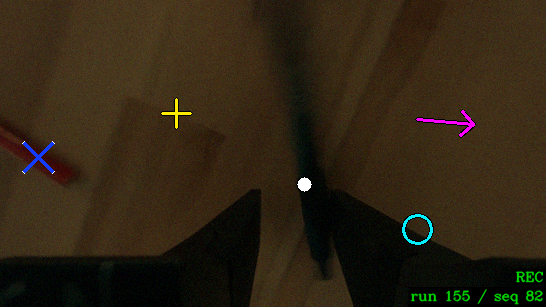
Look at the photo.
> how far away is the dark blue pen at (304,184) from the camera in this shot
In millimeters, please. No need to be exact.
Approx. 103 millimeters.
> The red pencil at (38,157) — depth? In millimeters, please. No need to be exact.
Approx. 109 millimeters.
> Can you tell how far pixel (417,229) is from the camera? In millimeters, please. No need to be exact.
Approx. 112 millimeters.
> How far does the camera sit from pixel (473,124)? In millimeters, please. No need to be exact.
Approx. 106 millimeters.
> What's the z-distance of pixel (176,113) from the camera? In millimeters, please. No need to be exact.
Approx. 108 millimeters.
